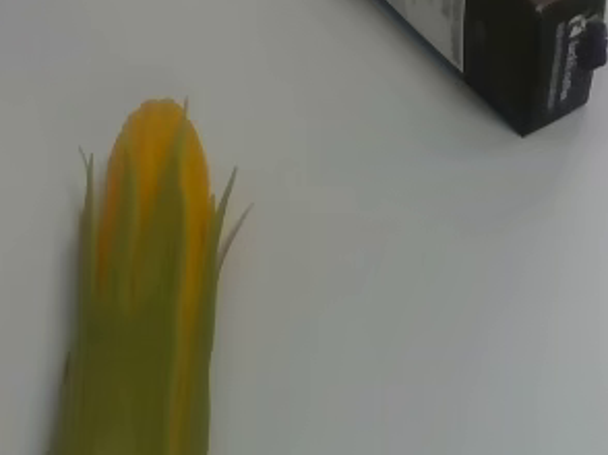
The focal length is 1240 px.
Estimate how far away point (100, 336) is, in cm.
38.9
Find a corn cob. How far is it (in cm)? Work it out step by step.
Pixel: (133, 356)
Opposite edges: (68, 351), (210, 370)
Apparent size = √((210 - 68)² + (370 - 351)²) = 143 px
Actual size ≈ 4.5 cm
Distance = focal length · actual size / apparent size = 1240 · 4.5 / 143 = 39.0 cm
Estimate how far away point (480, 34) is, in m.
0.479
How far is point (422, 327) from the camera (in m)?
0.442
